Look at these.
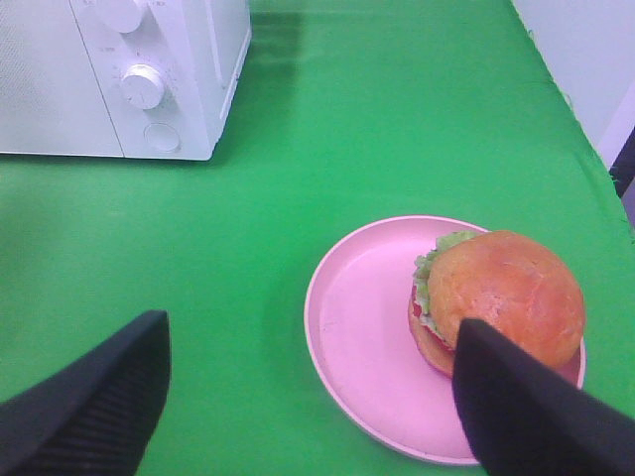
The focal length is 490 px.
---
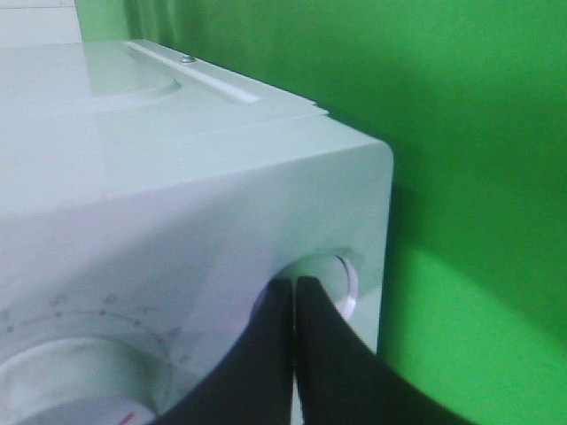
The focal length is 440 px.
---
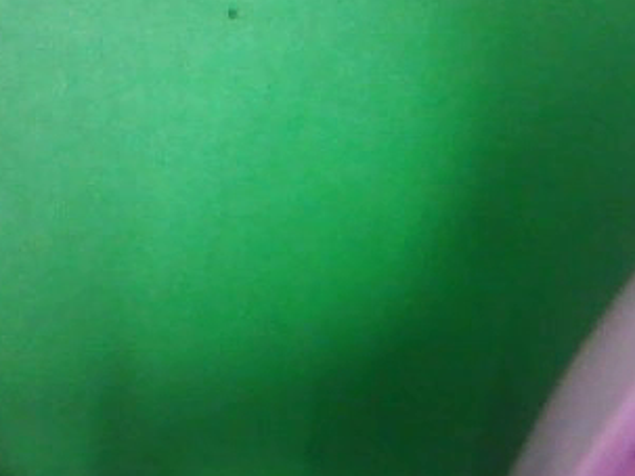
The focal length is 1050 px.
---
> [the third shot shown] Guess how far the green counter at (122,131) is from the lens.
About 10.6 cm.
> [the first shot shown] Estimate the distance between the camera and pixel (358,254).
About 43.6 cm.
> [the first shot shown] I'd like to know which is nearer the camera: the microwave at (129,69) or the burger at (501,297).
The burger.
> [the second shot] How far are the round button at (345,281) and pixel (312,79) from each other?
About 8.6 cm.
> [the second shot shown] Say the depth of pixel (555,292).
About 10.5 cm.
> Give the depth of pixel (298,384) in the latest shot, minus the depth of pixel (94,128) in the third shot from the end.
-39.2 cm.
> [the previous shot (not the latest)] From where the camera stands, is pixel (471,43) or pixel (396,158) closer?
Pixel (471,43).
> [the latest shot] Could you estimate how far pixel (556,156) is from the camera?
About 11.0 cm.
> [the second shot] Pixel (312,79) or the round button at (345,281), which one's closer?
The round button at (345,281).
